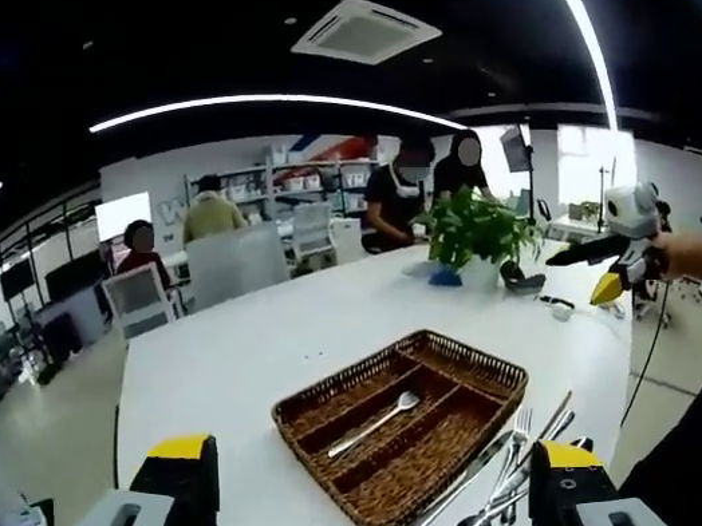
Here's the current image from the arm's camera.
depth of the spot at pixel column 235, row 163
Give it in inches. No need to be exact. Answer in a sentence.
From the lens, the spot at pixel column 235, row 163 is about 197 in away.
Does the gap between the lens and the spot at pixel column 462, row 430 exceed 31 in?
no
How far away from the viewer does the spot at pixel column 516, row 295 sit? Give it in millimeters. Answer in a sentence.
Measured from the camera, the spot at pixel column 516, row 295 is 795 mm away.
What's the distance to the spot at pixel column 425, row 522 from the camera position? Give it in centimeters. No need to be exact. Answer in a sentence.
Measured from the camera, the spot at pixel column 425, row 522 is 21 cm away.
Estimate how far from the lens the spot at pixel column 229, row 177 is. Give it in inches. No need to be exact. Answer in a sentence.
The spot at pixel column 229, row 177 lies at roughly 197 in from the camera.
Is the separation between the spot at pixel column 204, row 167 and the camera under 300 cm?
no
